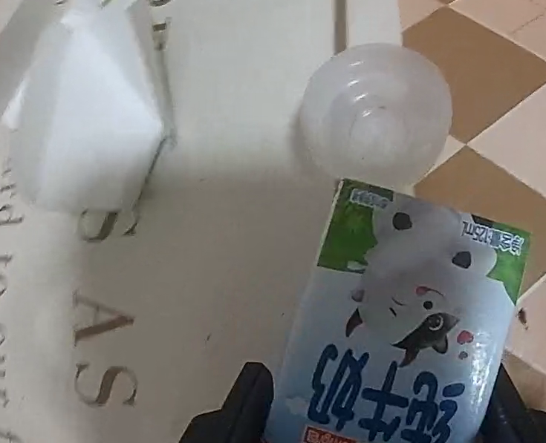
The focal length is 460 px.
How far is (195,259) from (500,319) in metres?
0.094

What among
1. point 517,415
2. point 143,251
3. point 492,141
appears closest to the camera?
point 517,415

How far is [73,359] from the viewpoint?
0.492 ft

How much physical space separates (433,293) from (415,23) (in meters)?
0.105

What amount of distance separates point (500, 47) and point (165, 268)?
5.40 inches

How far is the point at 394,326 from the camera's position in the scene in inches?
3.59

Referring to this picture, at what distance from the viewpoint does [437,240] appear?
0.093 metres

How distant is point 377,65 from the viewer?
0.143m

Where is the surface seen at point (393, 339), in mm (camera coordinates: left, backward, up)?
(-25, -91, -25)

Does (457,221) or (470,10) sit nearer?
(457,221)

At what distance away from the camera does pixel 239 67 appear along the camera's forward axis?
159 millimetres

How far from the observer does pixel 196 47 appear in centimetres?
16.7

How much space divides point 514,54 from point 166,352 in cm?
15.5

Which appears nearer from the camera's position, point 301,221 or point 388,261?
point 388,261

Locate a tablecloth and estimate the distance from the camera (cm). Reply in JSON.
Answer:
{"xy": [235, 283], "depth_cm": 14.0}

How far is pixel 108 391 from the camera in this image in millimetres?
144

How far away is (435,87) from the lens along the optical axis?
13.6cm

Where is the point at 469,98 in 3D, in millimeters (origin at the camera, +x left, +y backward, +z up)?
(-62, -135, 41)
